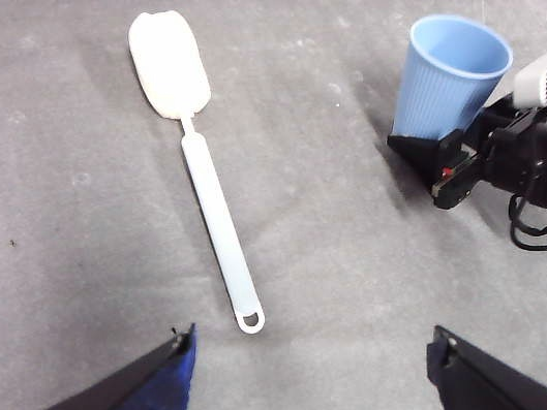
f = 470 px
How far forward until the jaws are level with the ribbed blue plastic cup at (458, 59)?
about 31 cm
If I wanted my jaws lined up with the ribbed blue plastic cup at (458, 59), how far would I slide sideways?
12 cm right
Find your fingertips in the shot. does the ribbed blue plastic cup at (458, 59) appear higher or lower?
higher
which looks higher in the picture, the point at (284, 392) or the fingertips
the fingertips
